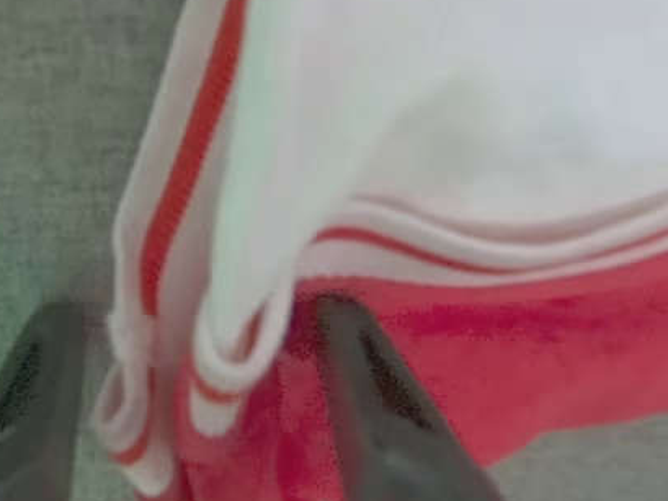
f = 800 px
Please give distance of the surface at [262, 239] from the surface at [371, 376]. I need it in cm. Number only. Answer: 1.9
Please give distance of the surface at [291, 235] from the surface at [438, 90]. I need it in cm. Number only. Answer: 2.3
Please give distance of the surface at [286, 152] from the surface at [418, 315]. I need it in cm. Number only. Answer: 3.4
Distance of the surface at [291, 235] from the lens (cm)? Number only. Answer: 9.2
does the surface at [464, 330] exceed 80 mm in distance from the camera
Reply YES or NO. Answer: YES
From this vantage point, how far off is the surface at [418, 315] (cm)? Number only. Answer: 11.0
